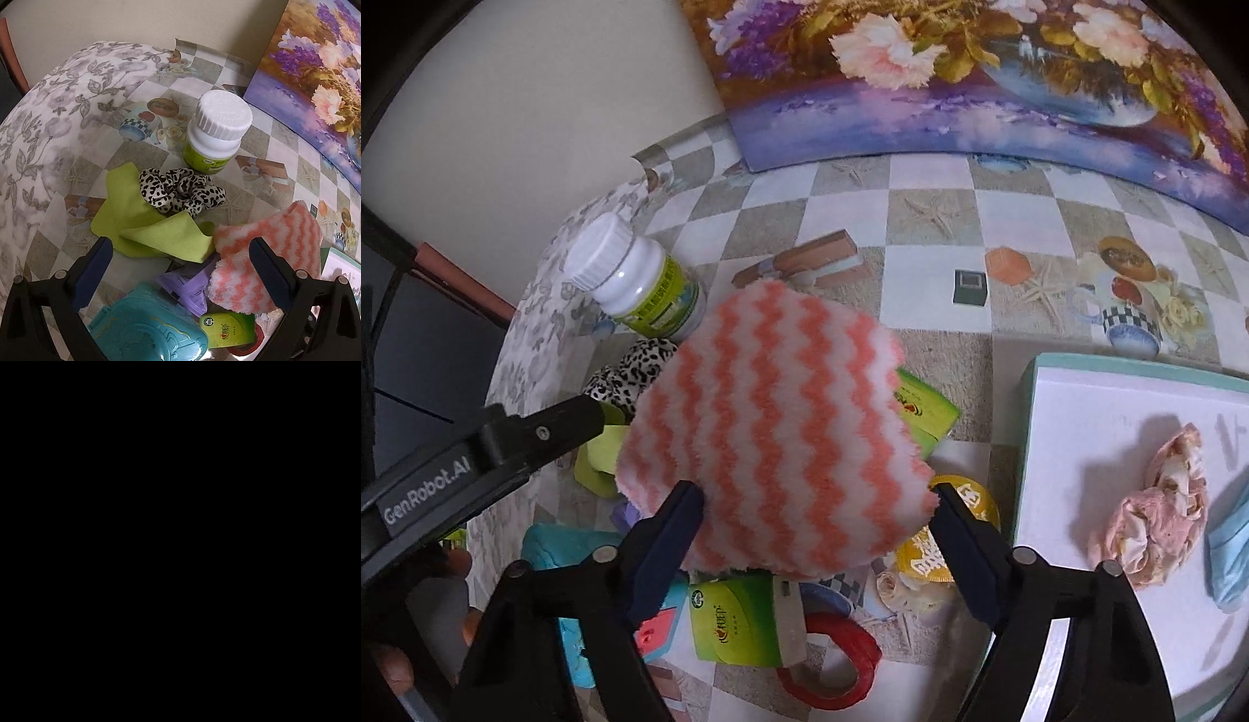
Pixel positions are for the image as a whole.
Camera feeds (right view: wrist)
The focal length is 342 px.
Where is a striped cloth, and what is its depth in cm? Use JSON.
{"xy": [775, 433], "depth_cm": 10.4}
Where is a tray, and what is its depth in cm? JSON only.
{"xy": [1077, 439], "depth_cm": 13.3}
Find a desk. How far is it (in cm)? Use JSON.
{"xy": [922, 289], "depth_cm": 19.0}
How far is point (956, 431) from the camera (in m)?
0.161
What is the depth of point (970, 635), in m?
0.125
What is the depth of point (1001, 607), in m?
0.056
